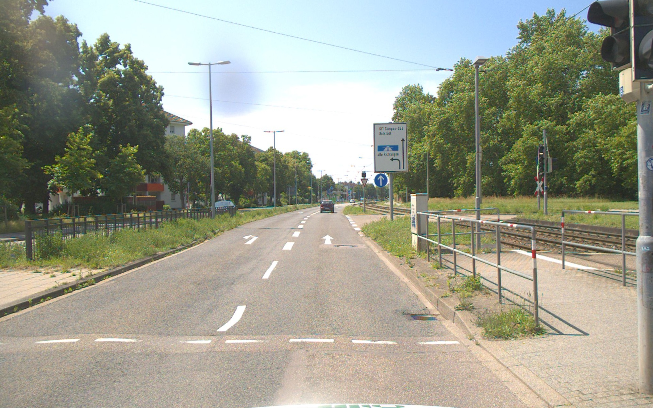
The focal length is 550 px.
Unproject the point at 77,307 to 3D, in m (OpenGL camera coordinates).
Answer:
(-3.71, -1.48, -8.00)

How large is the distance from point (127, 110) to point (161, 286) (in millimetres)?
49526

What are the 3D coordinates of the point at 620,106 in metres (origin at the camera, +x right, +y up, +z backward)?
(29.09, 9.02, -55.25)

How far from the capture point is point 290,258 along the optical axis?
556 inches

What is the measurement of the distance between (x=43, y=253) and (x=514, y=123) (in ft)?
238

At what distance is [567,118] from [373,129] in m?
56.4

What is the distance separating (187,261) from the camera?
1363 centimetres

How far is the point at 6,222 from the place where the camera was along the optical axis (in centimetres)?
3067

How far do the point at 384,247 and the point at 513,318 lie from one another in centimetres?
960

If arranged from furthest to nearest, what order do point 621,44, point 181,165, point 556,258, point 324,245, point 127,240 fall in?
1. point 181,165
2. point 324,245
3. point 127,240
4. point 556,258
5. point 621,44

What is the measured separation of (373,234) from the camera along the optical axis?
1965cm

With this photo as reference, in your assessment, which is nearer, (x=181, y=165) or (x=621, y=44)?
(x=621, y=44)

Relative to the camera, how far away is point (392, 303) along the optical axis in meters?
8.25

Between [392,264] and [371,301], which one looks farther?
[392,264]

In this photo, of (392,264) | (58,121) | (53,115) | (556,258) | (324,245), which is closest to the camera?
(556,258)

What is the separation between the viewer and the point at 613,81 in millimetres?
70118

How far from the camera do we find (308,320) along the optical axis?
7.04m

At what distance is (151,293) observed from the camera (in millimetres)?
8889

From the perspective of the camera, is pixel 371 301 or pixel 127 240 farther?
pixel 127 240

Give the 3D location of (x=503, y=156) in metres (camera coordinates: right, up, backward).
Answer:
(23.85, 5.78, -76.19)

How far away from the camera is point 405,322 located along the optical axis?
23.1 feet

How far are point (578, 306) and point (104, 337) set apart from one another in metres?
5.66

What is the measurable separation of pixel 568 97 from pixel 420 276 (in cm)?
6964
